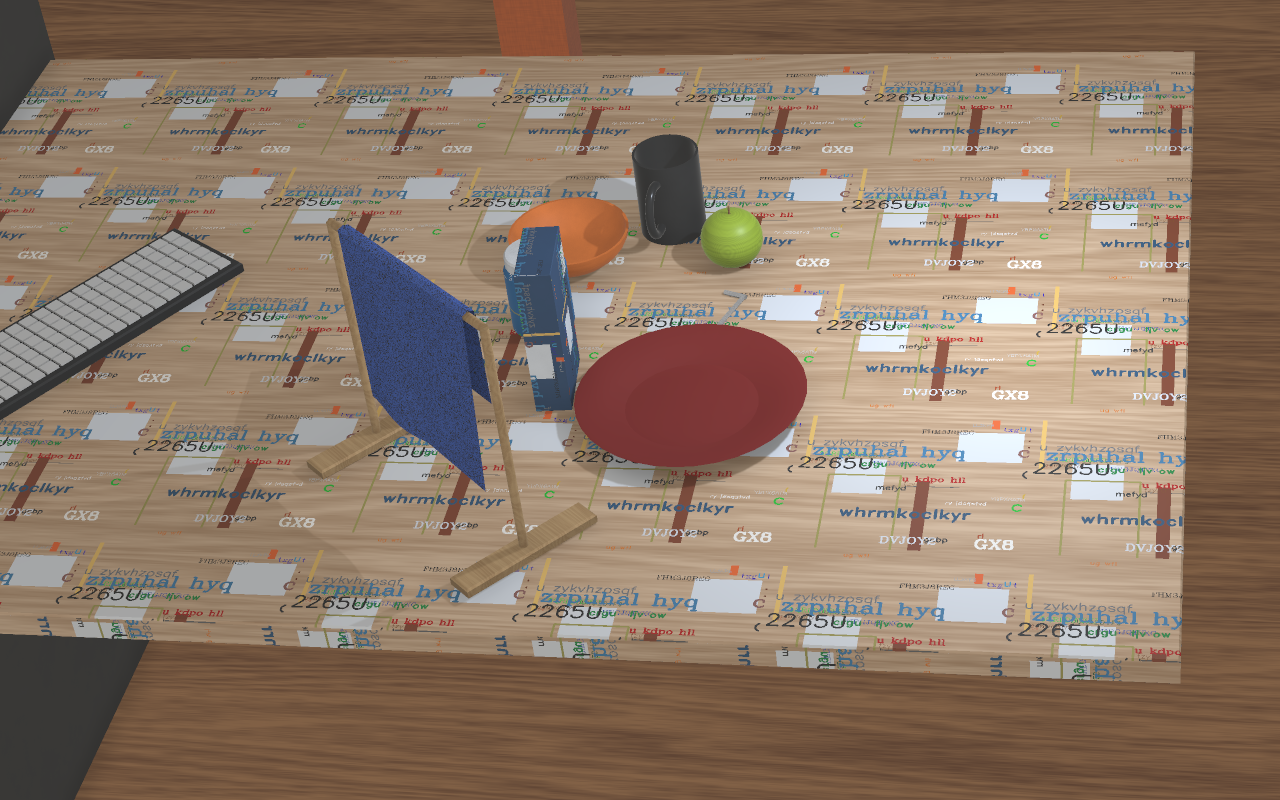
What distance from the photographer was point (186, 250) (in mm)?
3045

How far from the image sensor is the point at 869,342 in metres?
2.78

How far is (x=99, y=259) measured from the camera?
3081 mm

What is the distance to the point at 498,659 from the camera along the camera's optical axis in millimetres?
3745

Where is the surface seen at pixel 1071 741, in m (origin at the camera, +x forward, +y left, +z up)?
(3.488, -0.581, -0.460)

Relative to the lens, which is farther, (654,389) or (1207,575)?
(1207,575)

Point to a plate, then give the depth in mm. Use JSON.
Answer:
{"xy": [690, 395], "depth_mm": 2732}

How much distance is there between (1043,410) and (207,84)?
1297 millimetres

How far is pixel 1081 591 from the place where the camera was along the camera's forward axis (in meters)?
2.43

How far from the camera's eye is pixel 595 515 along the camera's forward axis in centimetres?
258.3

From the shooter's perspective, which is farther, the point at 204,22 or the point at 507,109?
the point at 204,22

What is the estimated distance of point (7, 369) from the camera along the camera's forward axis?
289.0cm

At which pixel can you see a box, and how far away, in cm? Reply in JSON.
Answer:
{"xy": [547, 318], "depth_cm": 267.0}

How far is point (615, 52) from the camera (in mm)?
5105

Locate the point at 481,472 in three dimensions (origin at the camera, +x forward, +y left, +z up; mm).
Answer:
(2516, 154, -70)

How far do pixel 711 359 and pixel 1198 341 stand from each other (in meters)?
1.61

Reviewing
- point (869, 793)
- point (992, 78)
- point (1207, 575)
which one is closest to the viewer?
point (992, 78)

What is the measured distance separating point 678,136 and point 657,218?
98 millimetres

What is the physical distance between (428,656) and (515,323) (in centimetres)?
104.2
